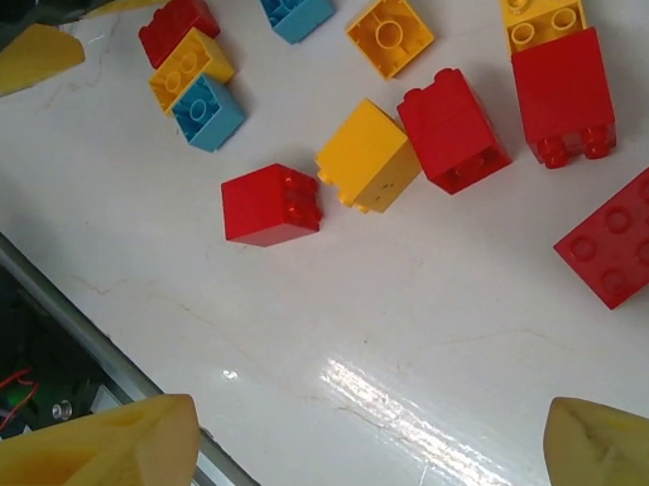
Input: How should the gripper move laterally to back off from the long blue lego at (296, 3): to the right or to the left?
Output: right
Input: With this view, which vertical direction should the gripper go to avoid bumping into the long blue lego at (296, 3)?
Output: down
